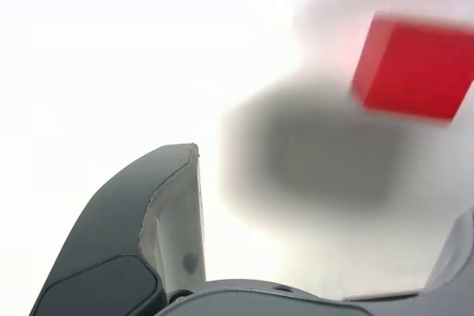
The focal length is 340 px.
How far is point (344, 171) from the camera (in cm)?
22.3
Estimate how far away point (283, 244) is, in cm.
26.5
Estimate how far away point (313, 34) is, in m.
0.187
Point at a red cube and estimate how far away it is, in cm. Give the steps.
Position in the image: (415, 69)
Opposite edges: (408, 113), (422, 21)
Size in pixels = √((422 - 408)² + (113 - 21)²) = 93 px
Real size ≈ 3.9 cm
Depth = focal length · real size / size in pixels = 340 · 3.9 / 93 = 14.3 cm
